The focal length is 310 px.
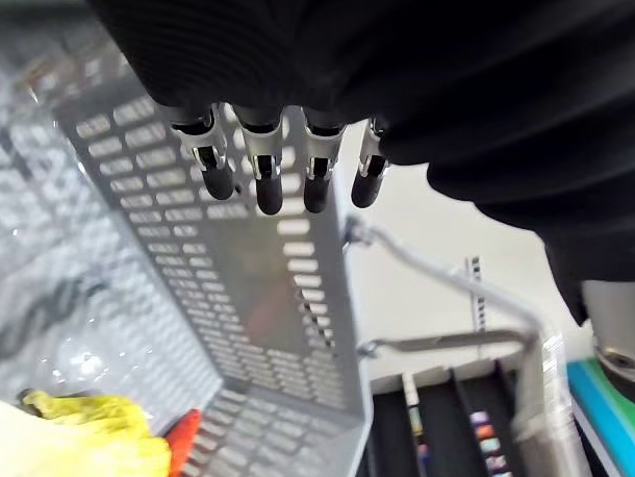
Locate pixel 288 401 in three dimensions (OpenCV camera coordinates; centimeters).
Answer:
(-3.0, 17.2, 32.7)

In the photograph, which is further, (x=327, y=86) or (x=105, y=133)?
(x=105, y=133)

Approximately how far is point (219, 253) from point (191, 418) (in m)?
0.186

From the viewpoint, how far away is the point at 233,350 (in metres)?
0.332

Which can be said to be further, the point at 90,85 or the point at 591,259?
the point at 90,85

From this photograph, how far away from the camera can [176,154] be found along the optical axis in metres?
0.224

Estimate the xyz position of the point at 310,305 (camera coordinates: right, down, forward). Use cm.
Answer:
(-0.6, 5.6, 25.9)

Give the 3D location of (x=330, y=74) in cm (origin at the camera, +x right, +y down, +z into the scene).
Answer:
(0.3, -3.3, 6.5)

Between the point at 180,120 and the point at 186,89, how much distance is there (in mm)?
26

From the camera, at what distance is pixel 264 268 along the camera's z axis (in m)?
0.255

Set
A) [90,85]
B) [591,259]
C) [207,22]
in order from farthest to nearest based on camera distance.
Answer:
[90,85] → [591,259] → [207,22]

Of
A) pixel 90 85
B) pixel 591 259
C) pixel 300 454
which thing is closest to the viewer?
pixel 591 259

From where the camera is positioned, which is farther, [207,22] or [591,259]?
[591,259]

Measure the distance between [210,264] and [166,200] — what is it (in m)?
0.063

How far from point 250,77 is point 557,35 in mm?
62

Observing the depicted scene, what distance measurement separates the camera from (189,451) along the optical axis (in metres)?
0.312

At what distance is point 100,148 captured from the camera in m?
0.241

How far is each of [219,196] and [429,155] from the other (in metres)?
0.126

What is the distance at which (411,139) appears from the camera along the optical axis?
3.06 inches

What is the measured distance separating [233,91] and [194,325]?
0.979 feet

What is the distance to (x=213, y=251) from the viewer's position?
0.878 feet

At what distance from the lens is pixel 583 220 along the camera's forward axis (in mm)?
84

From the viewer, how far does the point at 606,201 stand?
0.079 metres
